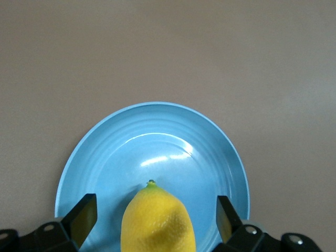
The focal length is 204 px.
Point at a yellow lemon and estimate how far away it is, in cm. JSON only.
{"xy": [157, 220], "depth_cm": 14.7}
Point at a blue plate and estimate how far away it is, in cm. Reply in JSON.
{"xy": [110, 152], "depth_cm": 20.6}
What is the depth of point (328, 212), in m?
0.299
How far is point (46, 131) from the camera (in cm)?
19.6
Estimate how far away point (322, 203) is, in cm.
30.0
